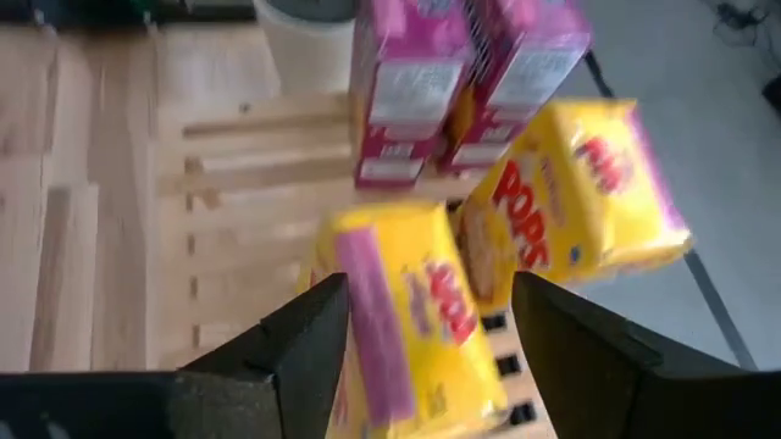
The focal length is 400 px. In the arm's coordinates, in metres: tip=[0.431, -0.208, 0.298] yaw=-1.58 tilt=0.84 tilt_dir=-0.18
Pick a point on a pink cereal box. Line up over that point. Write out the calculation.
Pink cereal box: pixel (410, 44)
Spot straight below the gripper: (432, 292)
Error right in the picture ≈ -0.005 m
Error up in the picture ≈ 0.103 m
Picture right, in the arm's axes = (cos(yaw), sin(yaw)) = (cos(-1.58), sin(-1.58)) = (-0.009, -1.000)
Picture up, in the arm's axes = (-sin(yaw), cos(yaw)) = (1.000, -0.009)
Move = error right × picture right + error up × picture up = -0.005 × (-0.009, -1.000) + 0.103 × (1.000, -0.009) = (0.103, 0.004) m
Target = tip + move = (0.431, -0.208) + (0.103, 0.004) = (0.534, -0.204) m
Length of the move = √(0.103² + 0.004²) = 0.103 m
Lined up before the move (within 0.02 m)? 0.103 ≥ 0.02, so no
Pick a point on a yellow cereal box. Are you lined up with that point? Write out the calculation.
Yellow cereal box: pixel (568, 214)
Spot straight below the gripper: (432, 292)
Error right in the picture ≈ 0.063 m
Error up in the picture ≈ 0.041 m
Picture right, in the arm's axes = (cos(yaw), sin(yaw)) = (cos(-1.58), sin(-1.58)) = (-0.009, -1.000)
Picture up, in the arm's axes = (-sin(yaw), cos(yaw)) = (1.000, -0.009)
Move = error right × picture right + error up × picture up = 0.063 × (-0.009, -1.000) + 0.041 × (1.000, -0.009) = (0.040, -0.063) m
Target = tip + move = (0.431, -0.208) + (0.040, -0.063) = (0.471, -0.271) m
Length of the move = √(0.040² + (-0.063)²) = 0.075 m
Lined up (within 0.02 m)? 0.075 ≥ 0.02, so no
